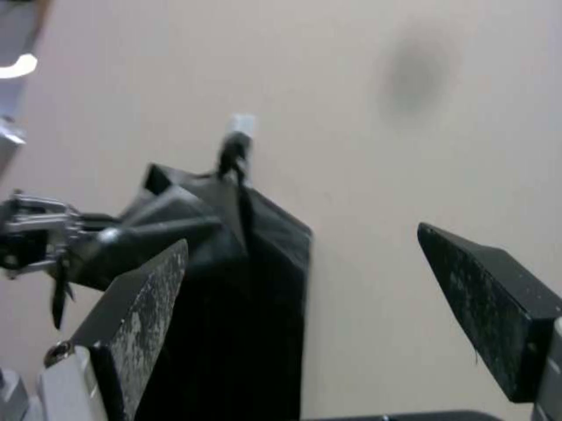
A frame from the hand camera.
Which is nearest the camera out of point (252, 157) and point (355, 342)?
(A) point (355, 342)
(B) point (252, 157)
A
What's the distance to point (348, 304) from the camera position?
(A) 83.8 cm
(B) 39.2 cm
B
Between point (105, 88) and point (355, 342), how far is it?
(A) 32.1 cm
(B) 64.8 cm
(C) 131.0 cm
B
Find the depth of point (405, 134).
(A) 23.8 cm
(B) 42.1 cm
B
